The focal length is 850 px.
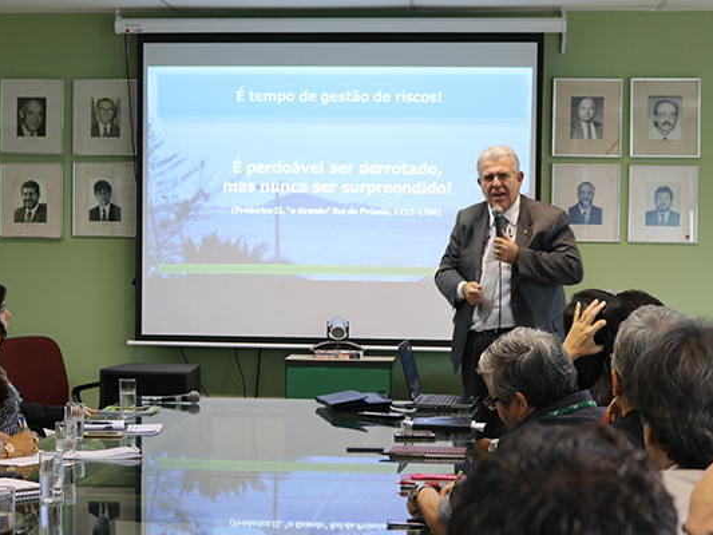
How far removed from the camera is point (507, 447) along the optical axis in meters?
0.63

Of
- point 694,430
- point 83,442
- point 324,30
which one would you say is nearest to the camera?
point 694,430

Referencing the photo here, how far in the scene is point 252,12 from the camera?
19.1 feet

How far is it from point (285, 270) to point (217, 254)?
484 millimetres

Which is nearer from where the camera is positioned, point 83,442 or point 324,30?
point 83,442

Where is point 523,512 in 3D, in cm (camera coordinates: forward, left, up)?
(57, -11, -16)

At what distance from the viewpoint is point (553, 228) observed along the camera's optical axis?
4.04 metres

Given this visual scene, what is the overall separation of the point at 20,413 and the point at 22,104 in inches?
125

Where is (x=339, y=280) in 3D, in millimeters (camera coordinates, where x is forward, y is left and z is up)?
(5804, 120, -87)

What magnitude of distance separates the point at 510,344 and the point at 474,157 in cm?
353

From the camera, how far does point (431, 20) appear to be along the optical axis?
5665mm

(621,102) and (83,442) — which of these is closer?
(83,442)

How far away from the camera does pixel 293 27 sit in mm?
5692

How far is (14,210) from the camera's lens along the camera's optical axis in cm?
589

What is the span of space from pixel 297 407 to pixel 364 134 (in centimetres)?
257

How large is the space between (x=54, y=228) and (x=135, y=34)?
147 cm

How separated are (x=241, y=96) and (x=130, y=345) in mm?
1909

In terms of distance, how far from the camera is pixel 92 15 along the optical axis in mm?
5863

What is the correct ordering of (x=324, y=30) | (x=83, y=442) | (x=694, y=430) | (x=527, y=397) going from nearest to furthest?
(x=694, y=430) → (x=527, y=397) → (x=83, y=442) → (x=324, y=30)

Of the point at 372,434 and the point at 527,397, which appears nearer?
the point at 527,397

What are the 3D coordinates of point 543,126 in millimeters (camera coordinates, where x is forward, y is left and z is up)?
(5802, -1257, 950)

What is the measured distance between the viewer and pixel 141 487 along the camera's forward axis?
2.18 meters

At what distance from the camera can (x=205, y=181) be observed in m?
5.76
